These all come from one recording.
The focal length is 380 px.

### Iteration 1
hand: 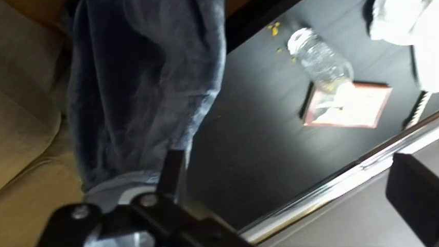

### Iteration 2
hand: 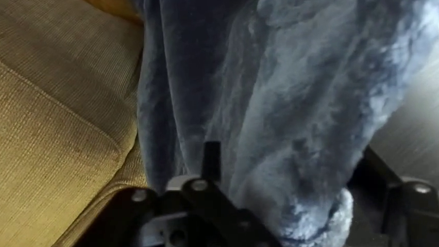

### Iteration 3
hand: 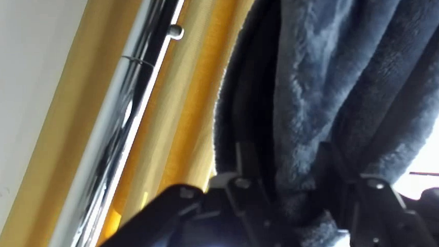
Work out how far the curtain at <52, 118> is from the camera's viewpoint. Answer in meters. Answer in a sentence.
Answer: It's 0.996 metres away.
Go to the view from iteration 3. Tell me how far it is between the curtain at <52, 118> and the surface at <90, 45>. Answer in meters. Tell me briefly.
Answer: Around 0.223 metres, point to point.
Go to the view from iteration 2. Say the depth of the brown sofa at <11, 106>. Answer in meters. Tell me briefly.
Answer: 0.531 metres from the camera.
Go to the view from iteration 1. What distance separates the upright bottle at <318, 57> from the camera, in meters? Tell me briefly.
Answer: 0.733 metres from the camera.
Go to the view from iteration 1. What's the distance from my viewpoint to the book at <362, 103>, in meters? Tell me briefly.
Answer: Somewhere near 0.838 metres.
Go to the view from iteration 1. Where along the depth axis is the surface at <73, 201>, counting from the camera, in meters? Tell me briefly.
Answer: 0.888 metres.
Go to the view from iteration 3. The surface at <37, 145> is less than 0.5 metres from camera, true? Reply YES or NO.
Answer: NO.
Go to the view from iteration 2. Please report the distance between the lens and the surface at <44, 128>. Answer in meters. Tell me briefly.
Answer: About 0.556 metres from the camera.
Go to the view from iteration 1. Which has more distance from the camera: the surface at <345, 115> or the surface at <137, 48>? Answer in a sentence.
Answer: The farther one is the surface at <345, 115>.
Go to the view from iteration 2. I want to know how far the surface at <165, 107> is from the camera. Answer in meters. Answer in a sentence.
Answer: It's about 0.560 metres away.
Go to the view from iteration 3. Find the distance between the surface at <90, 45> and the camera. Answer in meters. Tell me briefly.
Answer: Depth: 1.044 metres.
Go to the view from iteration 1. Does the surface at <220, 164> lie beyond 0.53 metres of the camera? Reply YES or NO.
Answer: YES.
